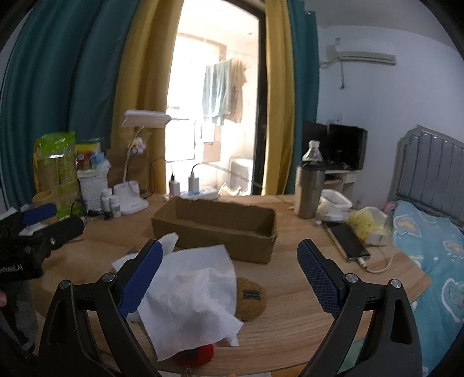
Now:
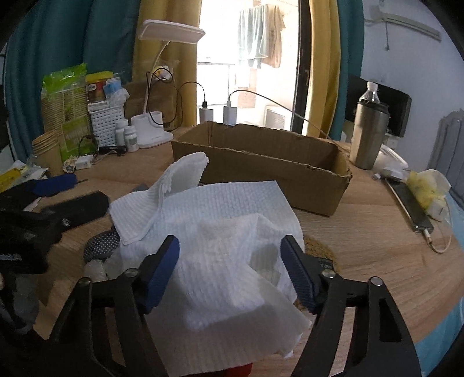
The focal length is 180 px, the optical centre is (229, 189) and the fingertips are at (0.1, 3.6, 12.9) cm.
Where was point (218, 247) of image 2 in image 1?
[187, 286]
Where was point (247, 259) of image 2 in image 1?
[204, 291]
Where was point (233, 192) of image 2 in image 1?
[195, 255]
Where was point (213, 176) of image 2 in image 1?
[181, 243]
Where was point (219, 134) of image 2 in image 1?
[184, 208]
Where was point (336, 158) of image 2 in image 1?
[273, 219]
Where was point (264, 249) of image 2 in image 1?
[213, 286]
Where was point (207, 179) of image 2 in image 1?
[177, 245]
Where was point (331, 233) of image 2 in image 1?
[266, 275]
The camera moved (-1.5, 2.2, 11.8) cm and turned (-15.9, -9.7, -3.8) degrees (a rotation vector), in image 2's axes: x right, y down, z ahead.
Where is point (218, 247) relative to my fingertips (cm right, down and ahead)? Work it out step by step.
In image 1: (187, 286)
Lens distortion: too large to triangulate
Depth by eye ≈ 12.1 cm
Right of the camera ≈ -0.8 cm
Down from the camera ≈ 4.1 cm
Offset = (right, down, depth) - fingertips = (-0.8, 4.1, 12.1) - (0.1, 3.6, 12.9) = (-0.9, 0.5, -0.8) cm
If I closed now, would that point be between the fingertips? yes
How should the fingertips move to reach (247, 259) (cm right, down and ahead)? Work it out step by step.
In image 1: (204, 291)
Lens distortion: too large to triangulate
Depth by eye ≈ 11.7 cm
Right of the camera ≈ 1.3 cm
Down from the camera ≈ 4.8 cm
Offset = (right, down, depth) - fingertips = (1.3, 4.8, 11.7) - (0.1, 3.6, 12.9) = (1.2, 1.2, -1.2) cm
If I closed now, would that point be between the fingertips? yes
